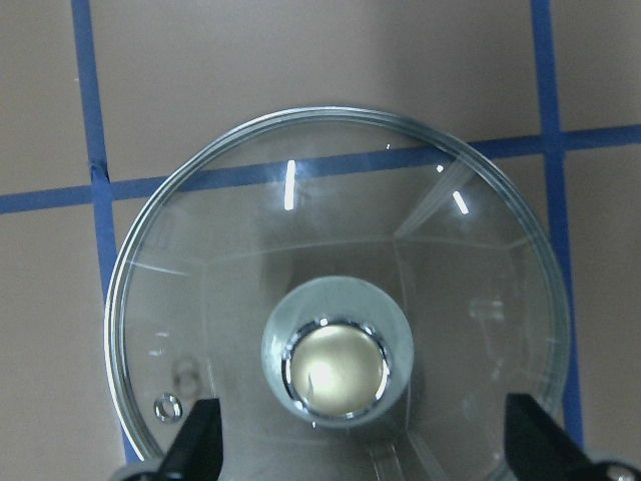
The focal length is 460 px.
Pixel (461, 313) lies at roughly 9.6 in from the camera.
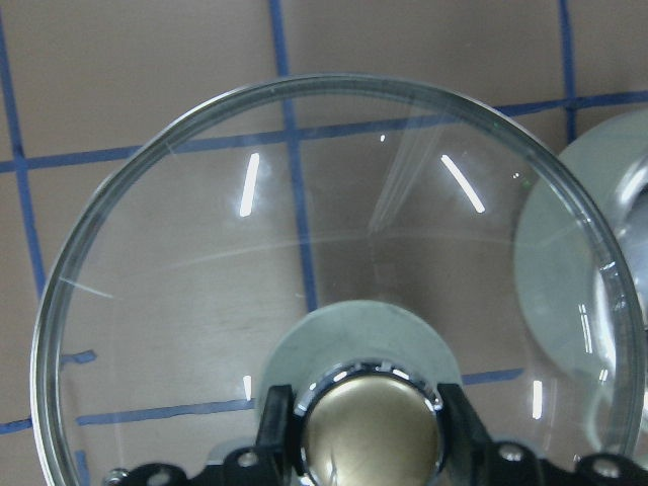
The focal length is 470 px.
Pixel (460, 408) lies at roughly 5.4 in from the camera.
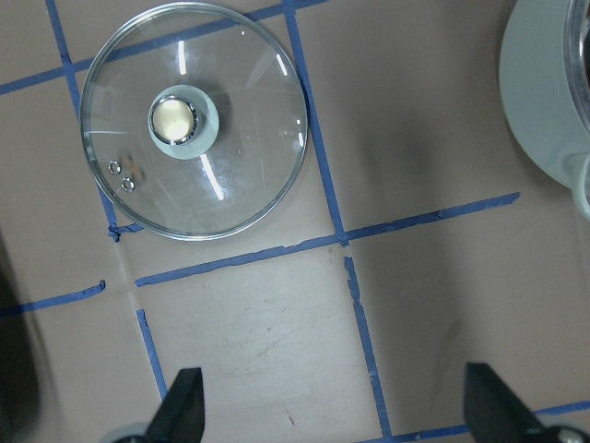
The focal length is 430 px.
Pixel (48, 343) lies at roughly 19.3 in from the camera.
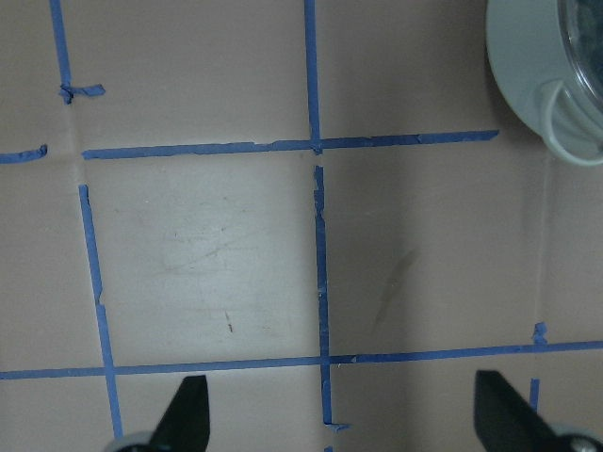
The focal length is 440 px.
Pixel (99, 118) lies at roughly 16.8 in from the camera.
